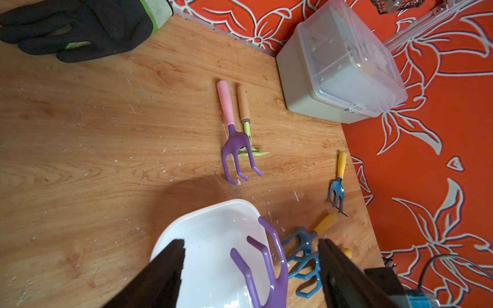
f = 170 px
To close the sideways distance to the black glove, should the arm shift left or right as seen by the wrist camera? left
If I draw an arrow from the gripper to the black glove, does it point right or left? left
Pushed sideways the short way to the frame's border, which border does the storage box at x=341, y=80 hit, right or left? right
